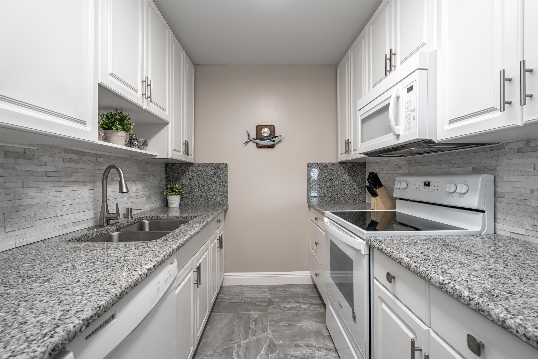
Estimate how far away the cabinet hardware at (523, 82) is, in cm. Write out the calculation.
Edges: (524, 59), (524, 105)
Real size ≈ 14.0 cm
Size in pixels = 105 - 59 = 46 px
Focal length ≈ 240 px
Distance = focal length × real size / size in pixels = 240 × 14.0 / 46 = 73.0 cm
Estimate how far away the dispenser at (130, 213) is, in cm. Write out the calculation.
Edges: (126, 209), (141, 209)
Real size ≈ 12.0 cm
Size in pixels = 141 - 126 = 15 px
Distance = focal length × real size / size in pixels = 240 × 12.0 / 15 = 192.0 cm
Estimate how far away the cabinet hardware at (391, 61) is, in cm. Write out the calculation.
Edges: (392, 48), (391, 70)
Real size ≈ 14.0 cm
Size in pixels = √((392 - 391)² + (70 - 48)²) = 22 px
Distance = focal length × real size / size in pixels = 240 × 14.0 / 22 = 152.7 cm
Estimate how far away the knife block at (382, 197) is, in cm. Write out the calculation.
Edges: (370, 205), (395, 205)
Real size ≈ 21.9 cm
Size in pixels = 395 - 370 = 25 px
Distance = focal length × real size / size in pixels = 240 × 21.9 / 25 = 210.2 cm
